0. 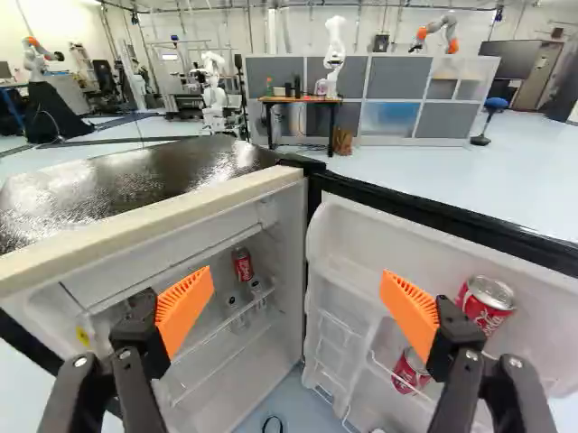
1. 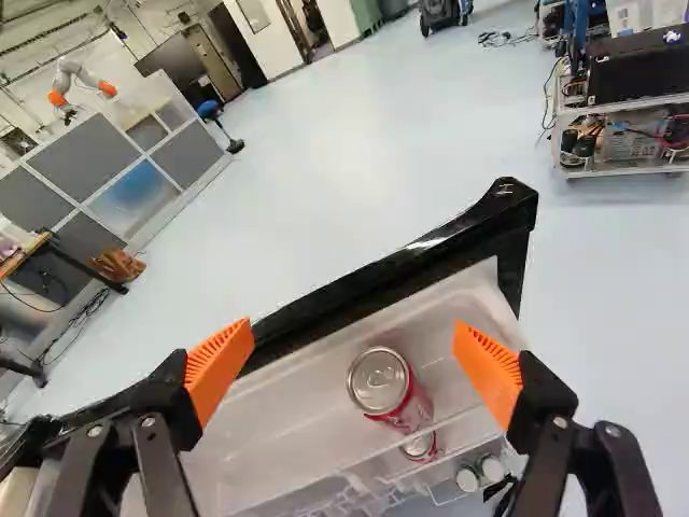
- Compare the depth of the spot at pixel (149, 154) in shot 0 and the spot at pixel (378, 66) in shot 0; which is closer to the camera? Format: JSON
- {"result": "spot at pixel (149, 154) in shot 0"}
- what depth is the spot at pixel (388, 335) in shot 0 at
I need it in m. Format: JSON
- {"result_m": 0.41}
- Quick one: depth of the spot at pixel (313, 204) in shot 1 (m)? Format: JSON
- {"result_m": 1.97}
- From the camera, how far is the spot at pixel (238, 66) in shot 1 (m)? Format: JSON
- {"result_m": 6.50}
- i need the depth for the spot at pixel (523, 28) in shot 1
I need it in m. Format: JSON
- {"result_m": 2.47}
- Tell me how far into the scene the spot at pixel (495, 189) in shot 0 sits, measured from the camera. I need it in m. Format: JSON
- {"result_m": 2.16}
